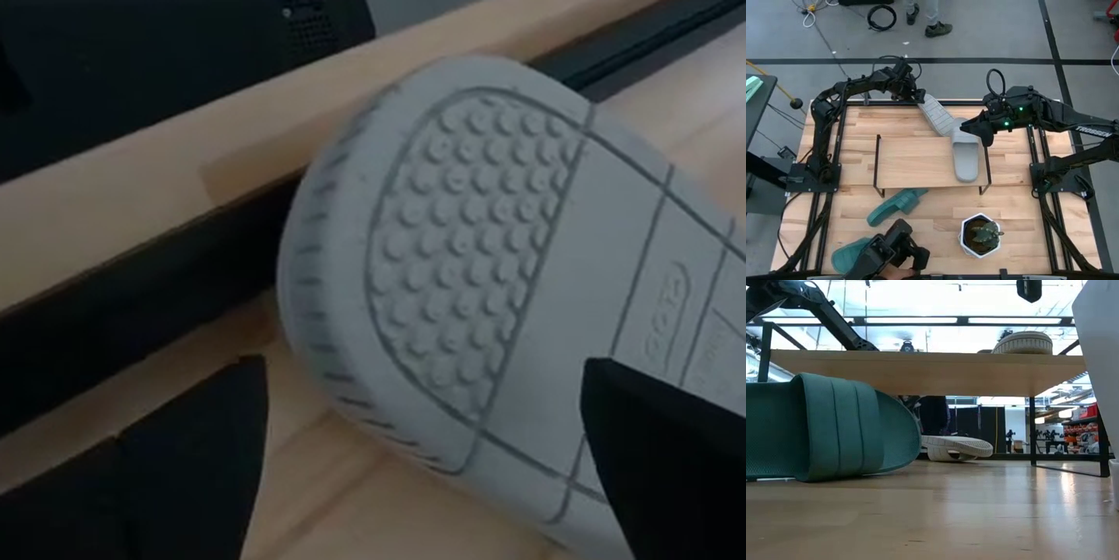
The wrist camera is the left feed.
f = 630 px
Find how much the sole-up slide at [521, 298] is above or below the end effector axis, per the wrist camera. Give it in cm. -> up: 1.5
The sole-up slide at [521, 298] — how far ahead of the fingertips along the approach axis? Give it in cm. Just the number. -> 0.7
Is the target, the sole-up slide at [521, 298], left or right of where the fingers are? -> right
